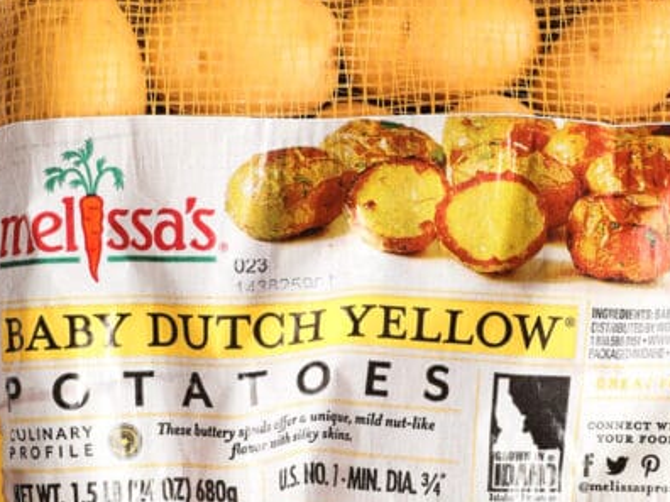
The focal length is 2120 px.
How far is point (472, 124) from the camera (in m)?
0.507
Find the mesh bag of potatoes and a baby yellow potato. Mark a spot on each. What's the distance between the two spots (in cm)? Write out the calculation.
Mesh bag of potatoes: pixel (396, 310), depth ≈ 50.9 cm
Baby yellow potato: pixel (242, 46), depth ≈ 50.5 cm
Gap in the image plane ≈ 7.2 cm
Depth gap = 50.9 - 50.5 = 0.4 cm
Straight-line distance = sqrt(gap in the image plane^2 + depth gap^2) = sqrt(7.2^2 + 0.4^2) = 7.2 cm
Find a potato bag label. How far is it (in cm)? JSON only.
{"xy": [406, 325], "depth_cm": 51.0}
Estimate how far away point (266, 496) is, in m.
0.513
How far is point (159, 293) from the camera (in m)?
0.504
